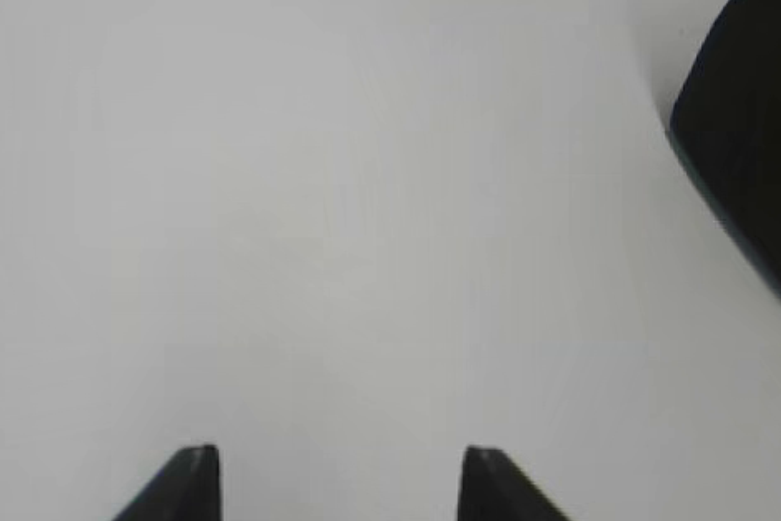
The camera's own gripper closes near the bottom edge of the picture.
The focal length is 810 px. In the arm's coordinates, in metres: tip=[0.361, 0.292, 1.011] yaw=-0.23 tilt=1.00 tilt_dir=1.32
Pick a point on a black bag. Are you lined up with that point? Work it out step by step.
Black bag: pixel (775, 136)
Going straight down, the gripper lands: below the image
Gap right in the image ≈ 0.201 m
Gap up in the image ≈ 0.231 m
Image right, in the arm's axes = (cos(yaw), sin(yaw)) = (cos(-0.23), sin(-0.23)) = (0.974, -0.228)
Image up, in the arm's axes = (-sin(yaw), cos(yaw)) = (0.228, 0.974)
Move = gap right × image right + gap up × image up = 0.201 × (0.974, -0.228) + 0.231 × (0.228, 0.974) = (0.248, 0.179) m
New position = tip + move = (0.361, 0.292) + (0.248, 0.179) = (0.609, 0.471) m
Distance to move = √(0.248² + 0.179²) = 0.306 m
Lined up (within 0.02 m)? 0.306 ≥ 0.02, so no
